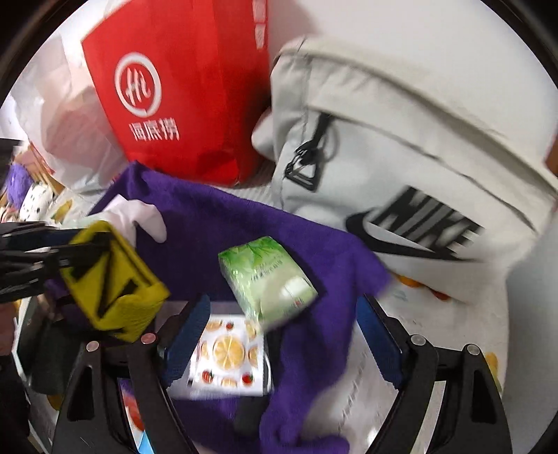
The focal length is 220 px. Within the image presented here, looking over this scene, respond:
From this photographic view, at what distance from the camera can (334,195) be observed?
0.539ft

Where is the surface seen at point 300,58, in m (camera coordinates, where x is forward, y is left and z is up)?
(0.124, -0.012, 0.139)

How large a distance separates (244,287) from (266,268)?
22 mm

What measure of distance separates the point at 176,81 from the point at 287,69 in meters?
0.108

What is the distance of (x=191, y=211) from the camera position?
234mm

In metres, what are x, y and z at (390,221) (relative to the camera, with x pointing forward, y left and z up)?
(0.151, -0.082, 0.012)

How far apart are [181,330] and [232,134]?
194mm

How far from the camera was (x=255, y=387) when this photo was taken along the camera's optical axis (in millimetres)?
131

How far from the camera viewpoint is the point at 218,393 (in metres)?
0.131

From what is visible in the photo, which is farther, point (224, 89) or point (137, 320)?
point (224, 89)

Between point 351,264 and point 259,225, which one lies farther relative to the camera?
point 259,225

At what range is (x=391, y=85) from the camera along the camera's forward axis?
107 mm

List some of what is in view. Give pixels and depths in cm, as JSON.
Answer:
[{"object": "tissue pack", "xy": [268, 279], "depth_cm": 15.9}, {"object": "yellow pouch", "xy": [112, 275], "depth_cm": 13.4}, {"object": "purple towel", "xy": [244, 224], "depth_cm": 21.5}, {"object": "fruit-print packet", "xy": [226, 352], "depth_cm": 14.7}]

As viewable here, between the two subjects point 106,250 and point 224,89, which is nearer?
point 106,250

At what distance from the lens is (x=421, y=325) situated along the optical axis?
169 millimetres

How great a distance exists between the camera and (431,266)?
0.158 m

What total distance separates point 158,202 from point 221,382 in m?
0.227

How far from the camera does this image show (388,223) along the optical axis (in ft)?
0.499
